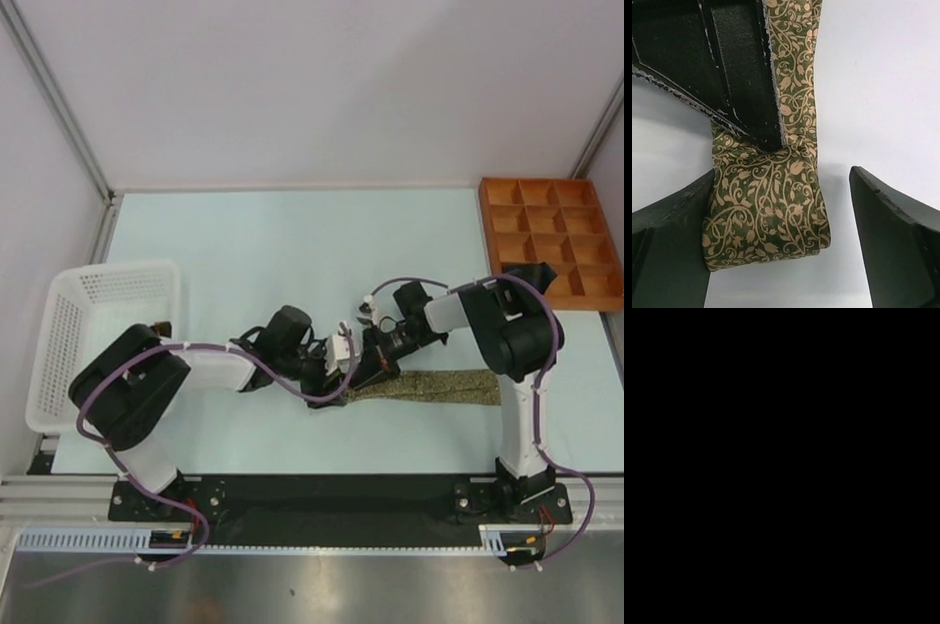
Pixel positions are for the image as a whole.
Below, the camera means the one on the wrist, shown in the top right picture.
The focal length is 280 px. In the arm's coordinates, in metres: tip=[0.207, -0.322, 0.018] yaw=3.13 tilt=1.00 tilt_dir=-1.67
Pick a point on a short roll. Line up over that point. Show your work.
Short roll: at (768, 218)
Spot straight below the gripper: (788, 174)
Error right in the image ≈ -0.012 m
Error up in the image ≈ -0.018 m
Image right, in the arm's axes = (cos(yaw), sin(yaw)) = (cos(3.13), sin(3.13)) = (-1.000, 0.012)
Image up, in the arm's axes = (-sin(yaw), cos(yaw)) = (-0.012, -1.000)
Move = error right · image right + error up · image up = -0.012 · (-1.000, 0.012) + (-0.018) · (-0.012, -1.000) = (0.012, 0.018) m
New position = tip + move = (0.207, -0.322) + (0.012, 0.018) = (0.219, -0.304) m
Distance to move = √(0.012² + 0.018²) = 0.022 m
Lined up before moving (within 0.02 m)? 0.022 ≥ 0.02, so no
